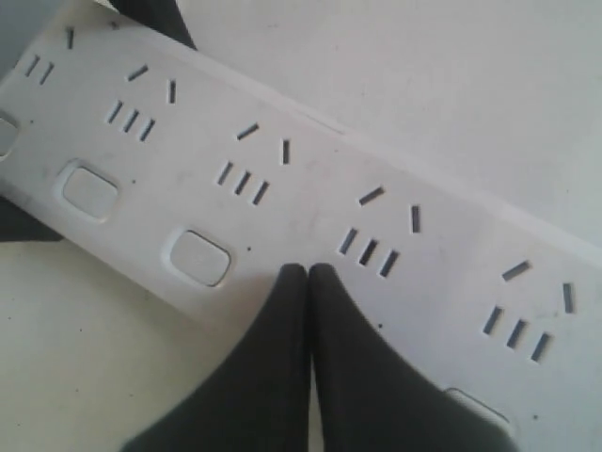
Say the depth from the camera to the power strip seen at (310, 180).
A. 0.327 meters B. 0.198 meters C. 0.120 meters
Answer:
C
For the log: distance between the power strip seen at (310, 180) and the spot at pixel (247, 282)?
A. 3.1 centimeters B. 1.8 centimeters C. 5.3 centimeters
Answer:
A
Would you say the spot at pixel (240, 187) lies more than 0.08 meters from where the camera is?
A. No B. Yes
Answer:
B
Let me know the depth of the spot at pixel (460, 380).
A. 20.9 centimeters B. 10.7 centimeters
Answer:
B
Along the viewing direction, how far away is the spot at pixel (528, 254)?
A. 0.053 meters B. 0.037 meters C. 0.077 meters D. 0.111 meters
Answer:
D
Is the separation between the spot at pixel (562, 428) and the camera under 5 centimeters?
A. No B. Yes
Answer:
A
